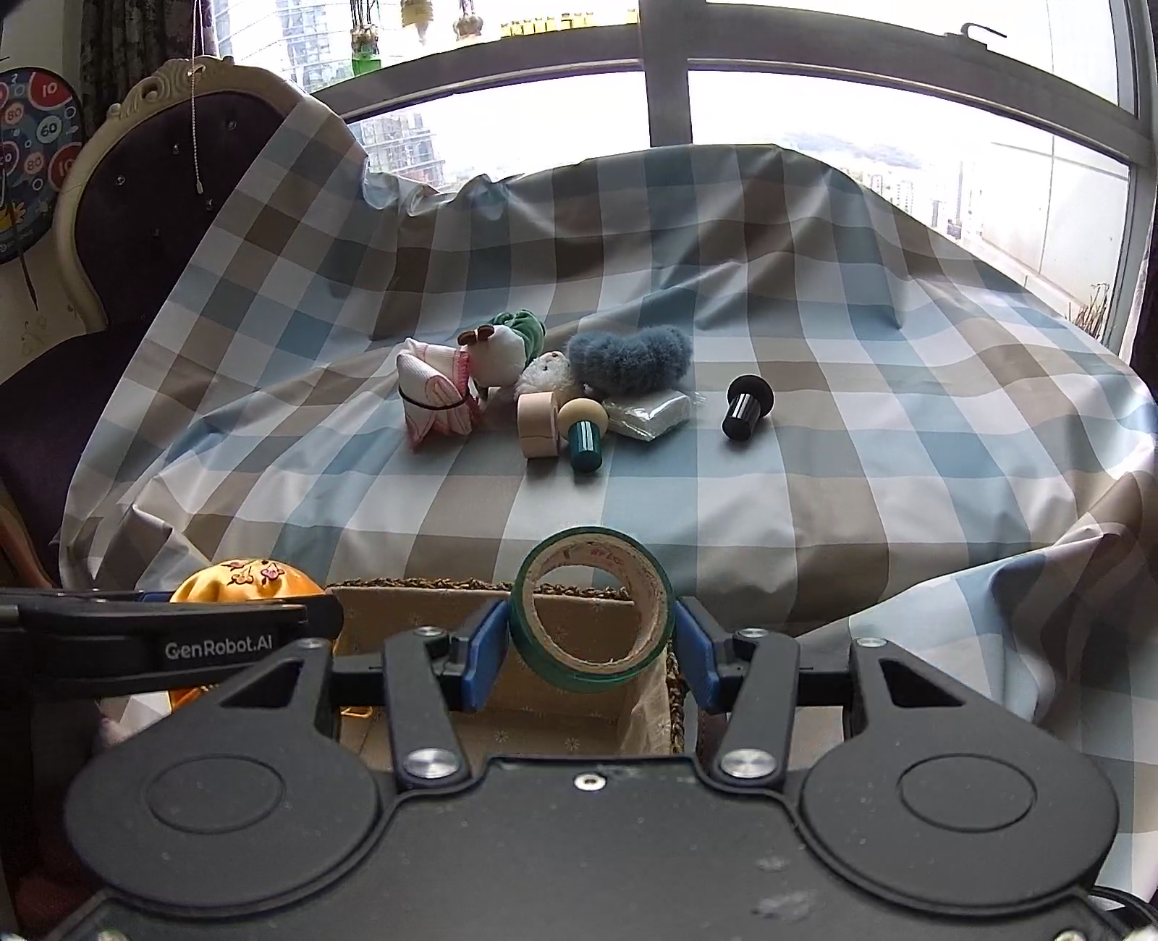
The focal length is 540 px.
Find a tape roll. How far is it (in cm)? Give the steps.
Location: (593, 547)
Opposite edges: (511, 609), (674, 609)
Apparent size = 674 - 511 = 163 px
True size: about 4.2 cm
Depth = focal length * true size / apparent size = 540 * 4.2 / 163 = 13.9 cm
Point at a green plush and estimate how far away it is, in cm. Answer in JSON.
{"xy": [520, 321], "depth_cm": 45.6}
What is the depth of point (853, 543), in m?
0.307
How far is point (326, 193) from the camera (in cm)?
64.4
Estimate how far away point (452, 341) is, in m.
0.614
